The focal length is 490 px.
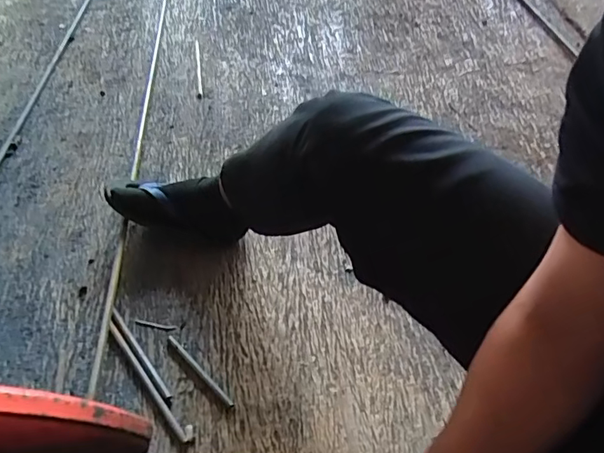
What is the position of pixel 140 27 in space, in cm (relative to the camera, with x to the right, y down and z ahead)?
(-45.8, -56.8, 135.9)

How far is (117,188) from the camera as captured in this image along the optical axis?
32.89 inches

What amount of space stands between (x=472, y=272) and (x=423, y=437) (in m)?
0.336

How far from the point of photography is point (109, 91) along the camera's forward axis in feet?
3.783

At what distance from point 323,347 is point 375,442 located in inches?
6.12

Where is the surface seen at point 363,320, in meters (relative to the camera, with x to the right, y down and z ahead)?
(0.102, 0.154, 0.807)

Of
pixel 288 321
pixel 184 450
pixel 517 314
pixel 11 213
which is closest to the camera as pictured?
pixel 517 314

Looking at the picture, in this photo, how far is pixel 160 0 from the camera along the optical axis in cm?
143.2

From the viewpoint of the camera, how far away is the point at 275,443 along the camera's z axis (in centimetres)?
68.4

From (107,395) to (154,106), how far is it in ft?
2.172

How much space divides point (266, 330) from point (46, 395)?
1.654ft

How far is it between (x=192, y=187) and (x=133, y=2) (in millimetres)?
908

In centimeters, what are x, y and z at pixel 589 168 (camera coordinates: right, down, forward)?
(16.8, -3.4, 28.8)

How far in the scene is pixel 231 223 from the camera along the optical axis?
2.743 feet

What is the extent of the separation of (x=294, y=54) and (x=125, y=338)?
0.829 meters

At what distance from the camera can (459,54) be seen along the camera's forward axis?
1277 millimetres

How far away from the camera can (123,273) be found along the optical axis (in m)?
0.830

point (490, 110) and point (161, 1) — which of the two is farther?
point (161, 1)

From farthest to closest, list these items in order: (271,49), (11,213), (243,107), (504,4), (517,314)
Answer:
(504,4)
(271,49)
(243,107)
(11,213)
(517,314)

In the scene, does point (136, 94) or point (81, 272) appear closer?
point (81, 272)

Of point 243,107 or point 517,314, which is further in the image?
point 243,107

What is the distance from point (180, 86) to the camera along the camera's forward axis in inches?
45.74

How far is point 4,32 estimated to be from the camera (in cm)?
132.6
